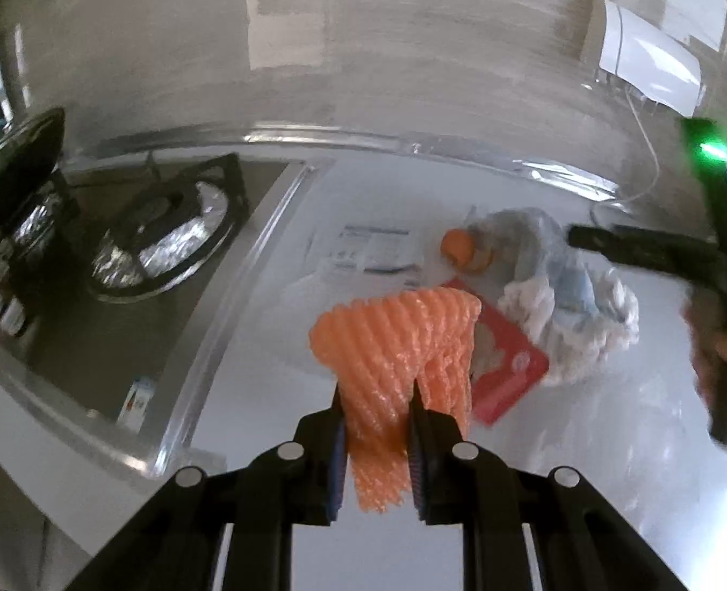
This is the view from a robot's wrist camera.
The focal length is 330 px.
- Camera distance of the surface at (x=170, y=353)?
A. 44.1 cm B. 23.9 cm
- B
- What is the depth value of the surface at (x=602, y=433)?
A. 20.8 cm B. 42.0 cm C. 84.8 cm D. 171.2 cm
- A
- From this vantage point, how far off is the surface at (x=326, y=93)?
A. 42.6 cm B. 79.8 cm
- A
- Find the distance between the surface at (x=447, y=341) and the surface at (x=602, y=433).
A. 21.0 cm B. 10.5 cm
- A
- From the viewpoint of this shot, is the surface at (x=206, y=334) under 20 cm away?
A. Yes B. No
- B
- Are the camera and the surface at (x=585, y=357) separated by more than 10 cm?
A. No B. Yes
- B
